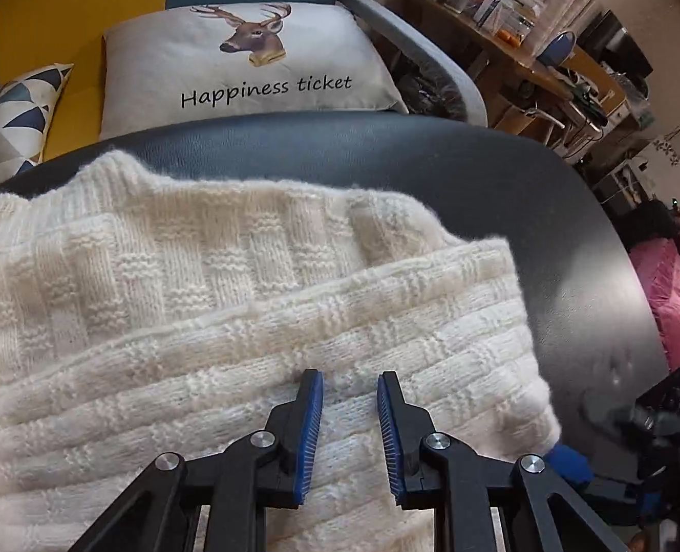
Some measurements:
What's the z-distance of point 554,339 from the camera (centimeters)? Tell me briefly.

Point 554,339 has a depth from the camera of 20.2 cm.

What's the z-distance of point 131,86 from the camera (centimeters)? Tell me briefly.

Point 131,86 has a depth from the camera of 32.3 cm.

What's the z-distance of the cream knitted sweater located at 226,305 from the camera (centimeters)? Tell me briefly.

The cream knitted sweater located at 226,305 has a depth from the camera of 12.6 cm.

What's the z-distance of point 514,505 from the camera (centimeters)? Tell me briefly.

Point 514,505 has a depth from the camera of 5.5 cm.

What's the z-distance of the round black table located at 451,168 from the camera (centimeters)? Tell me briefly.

The round black table located at 451,168 has a depth from the camera of 24.8 cm.

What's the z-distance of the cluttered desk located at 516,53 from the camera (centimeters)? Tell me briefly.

The cluttered desk located at 516,53 has a depth from the camera of 70.3 cm.

